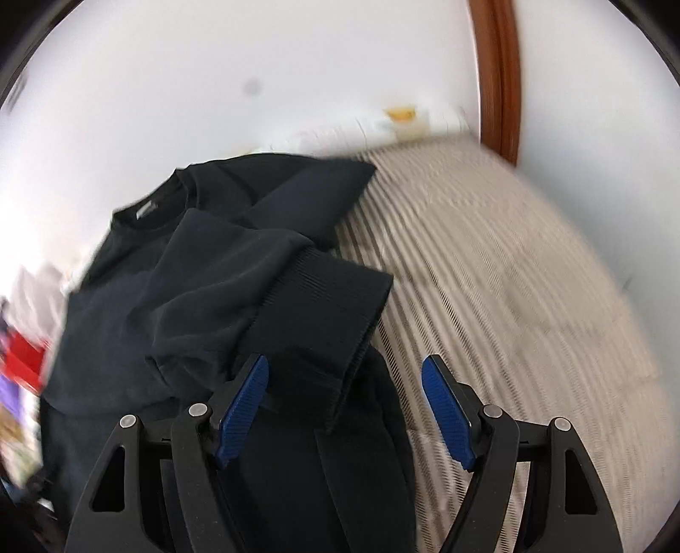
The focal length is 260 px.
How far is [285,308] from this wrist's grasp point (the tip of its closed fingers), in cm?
4.4

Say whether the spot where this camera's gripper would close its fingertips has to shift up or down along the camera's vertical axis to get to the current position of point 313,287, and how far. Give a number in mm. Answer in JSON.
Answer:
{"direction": "up", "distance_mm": 39}

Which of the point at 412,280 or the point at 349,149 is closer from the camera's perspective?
the point at 412,280

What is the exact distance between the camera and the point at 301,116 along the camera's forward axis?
0.322m

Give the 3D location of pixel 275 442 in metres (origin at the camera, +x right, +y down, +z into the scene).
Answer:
(-0.043, 0.093, 0.143)

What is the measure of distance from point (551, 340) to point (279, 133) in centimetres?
41.3

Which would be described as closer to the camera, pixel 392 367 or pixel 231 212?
pixel 392 367

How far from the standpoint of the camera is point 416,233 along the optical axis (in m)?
0.239

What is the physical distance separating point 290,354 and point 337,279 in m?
0.047

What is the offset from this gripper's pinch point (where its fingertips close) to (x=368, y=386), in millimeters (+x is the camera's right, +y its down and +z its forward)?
(13, 21, 28)

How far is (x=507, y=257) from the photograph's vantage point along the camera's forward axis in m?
0.199

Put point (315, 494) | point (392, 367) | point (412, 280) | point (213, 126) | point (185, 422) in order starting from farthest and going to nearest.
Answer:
1. point (213, 126)
2. point (412, 280)
3. point (392, 367)
4. point (315, 494)
5. point (185, 422)

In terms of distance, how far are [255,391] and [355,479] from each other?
0.080m

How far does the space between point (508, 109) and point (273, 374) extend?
48.3 cm

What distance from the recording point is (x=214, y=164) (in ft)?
1.081

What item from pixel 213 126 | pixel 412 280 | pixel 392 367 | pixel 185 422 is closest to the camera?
pixel 185 422

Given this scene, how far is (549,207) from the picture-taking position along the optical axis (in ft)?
0.734

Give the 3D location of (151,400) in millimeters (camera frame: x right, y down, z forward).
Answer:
(-153, 85, 156)

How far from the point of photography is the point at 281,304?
0.139m

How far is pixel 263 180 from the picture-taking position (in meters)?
0.325

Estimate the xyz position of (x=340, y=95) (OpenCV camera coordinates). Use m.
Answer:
(-0.007, -0.286, 0.308)

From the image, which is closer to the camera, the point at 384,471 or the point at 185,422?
the point at 185,422

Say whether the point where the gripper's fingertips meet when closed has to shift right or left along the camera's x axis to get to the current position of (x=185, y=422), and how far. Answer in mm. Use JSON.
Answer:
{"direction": "left", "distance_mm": 50}

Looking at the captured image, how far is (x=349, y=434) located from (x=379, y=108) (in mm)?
414

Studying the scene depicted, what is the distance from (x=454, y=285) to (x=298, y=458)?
0.548 feet

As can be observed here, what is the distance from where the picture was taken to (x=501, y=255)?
0.661 feet

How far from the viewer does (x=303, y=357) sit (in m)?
0.129
